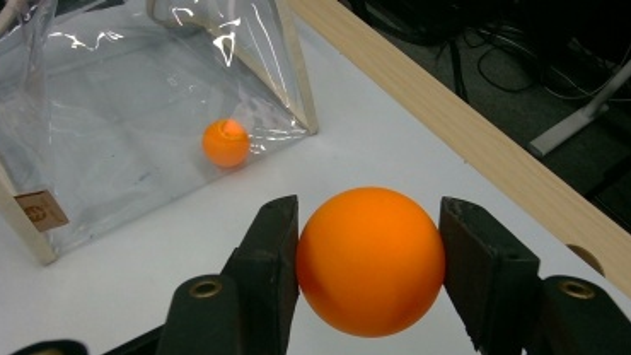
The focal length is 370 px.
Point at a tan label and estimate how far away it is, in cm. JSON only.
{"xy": [40, 210], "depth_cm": 24.0}
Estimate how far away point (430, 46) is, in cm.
162.2
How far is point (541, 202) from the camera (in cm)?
39.1
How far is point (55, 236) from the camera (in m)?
0.28
